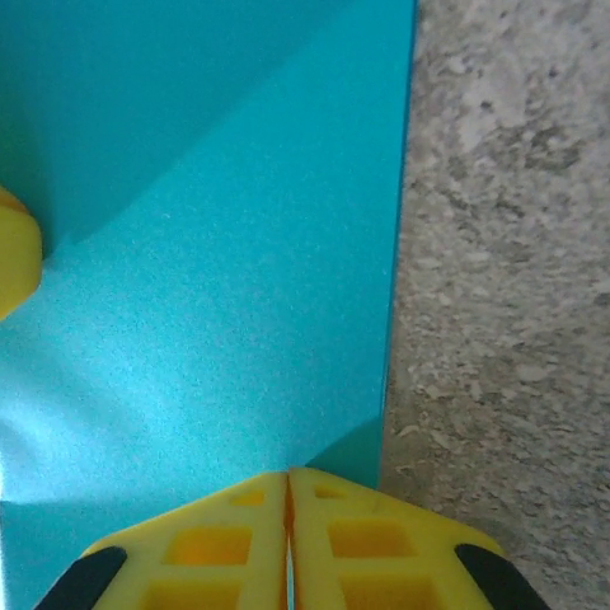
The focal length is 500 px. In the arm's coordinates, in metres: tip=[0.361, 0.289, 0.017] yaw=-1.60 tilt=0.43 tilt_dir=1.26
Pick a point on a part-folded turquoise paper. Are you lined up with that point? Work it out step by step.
Part-folded turquoise paper: at (201, 151)
Spot straight below the gripper: (291, 493)
Offset right in the image ≈ -0.013 m
Offset up in the image ≈ 0.062 m
Image right, in the arm's axes = (cos(yaw), sin(yaw)) = (cos(-1.60), sin(-1.60)) = (-0.029, -1.000)
Image up, in the arm's axes = (-sin(yaw), cos(yaw)) = (1.000, -0.029)
Move = offset right × image right + offset up × image up = -0.013 × (-0.029, -1.000) + 0.062 × (1.000, -0.029) = (0.062, 0.011) m
New position = tip + move = (0.361, 0.289) + (0.062, 0.011) = (0.423, 0.300) m
Length of the move = √(0.062² + 0.011²) = 0.063 m
Lined up (within 0.02 m)? 0.063 ≥ 0.02, so no
